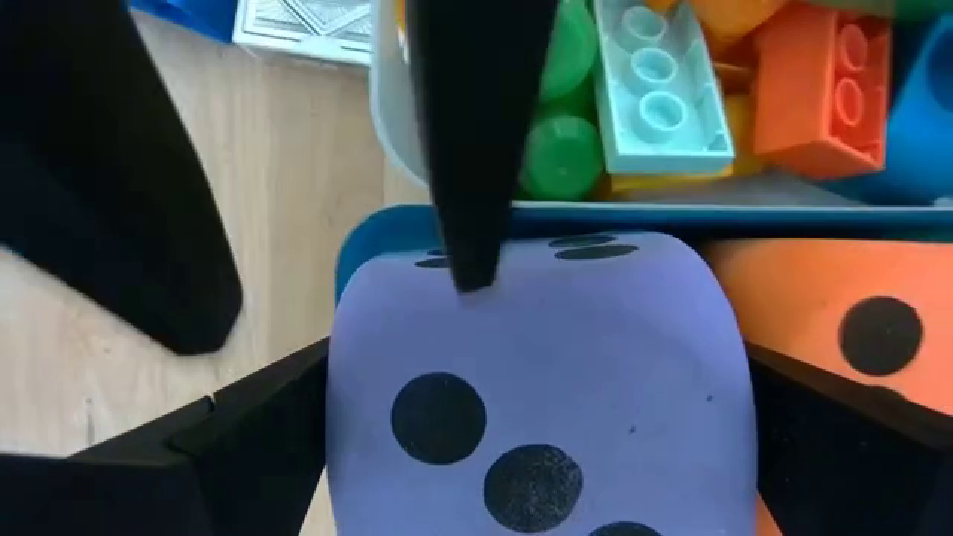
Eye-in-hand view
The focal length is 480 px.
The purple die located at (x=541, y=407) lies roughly 3.4 cm from the fingertips.
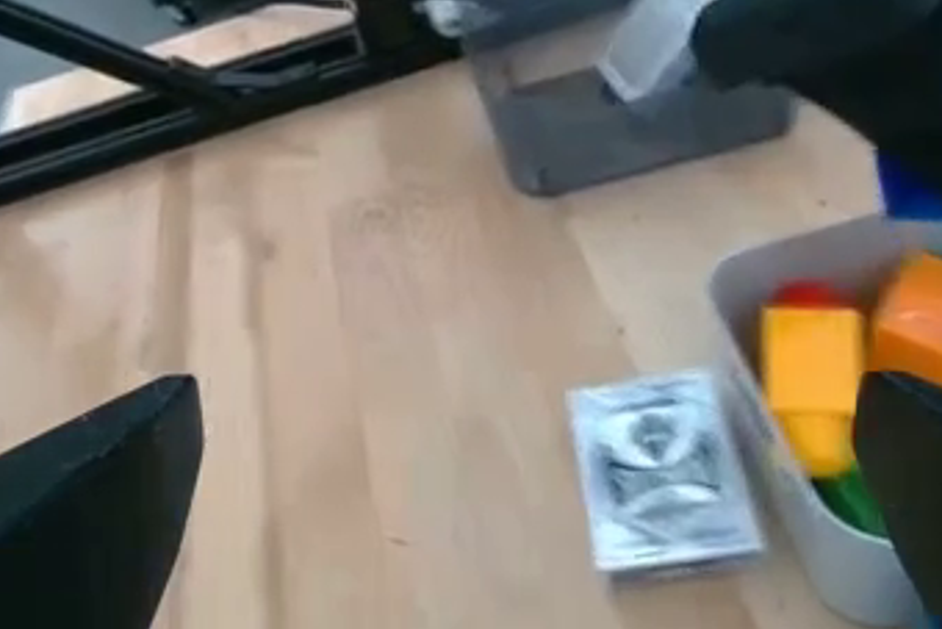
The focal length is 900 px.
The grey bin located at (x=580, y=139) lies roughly 43.1 cm from the fingertips.
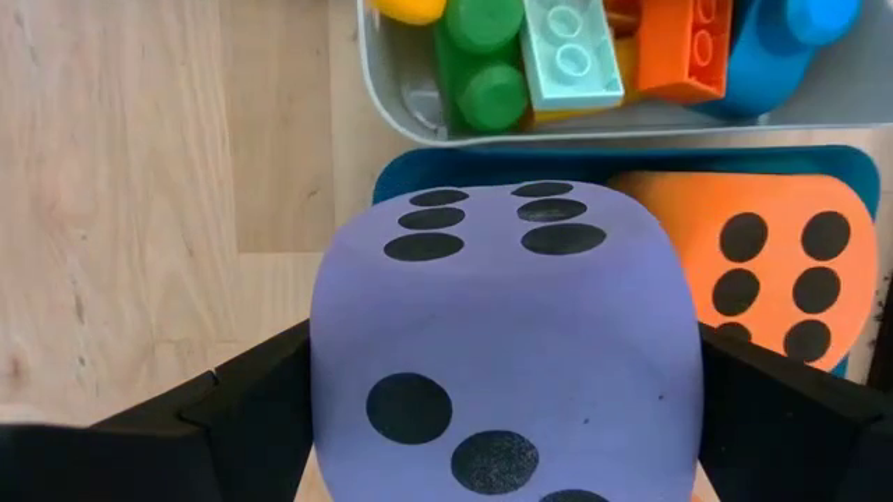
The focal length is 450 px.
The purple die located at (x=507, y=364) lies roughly 3.7 cm from the fingertips.
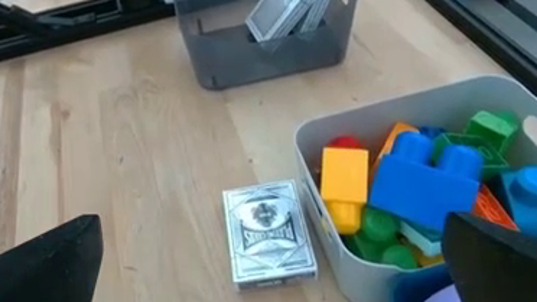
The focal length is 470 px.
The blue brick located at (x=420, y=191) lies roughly 23.4 cm from the fingertips.
